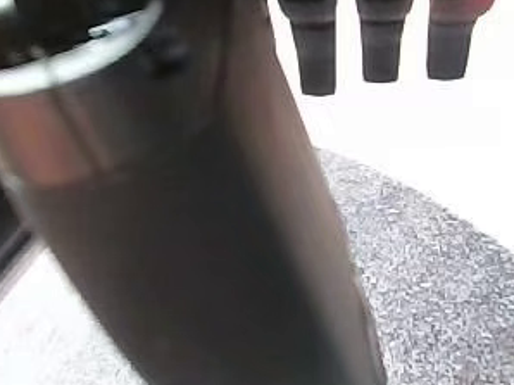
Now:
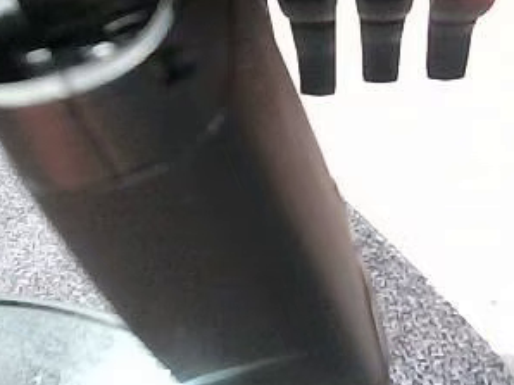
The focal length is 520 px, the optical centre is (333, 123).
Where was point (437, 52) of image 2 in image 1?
on the gripper
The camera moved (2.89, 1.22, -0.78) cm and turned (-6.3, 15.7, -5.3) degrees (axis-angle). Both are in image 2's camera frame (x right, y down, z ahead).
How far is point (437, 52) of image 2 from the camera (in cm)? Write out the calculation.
Match in image 1: it moves with the camera, so can't triangulate
Depth ≈ 16.1 cm
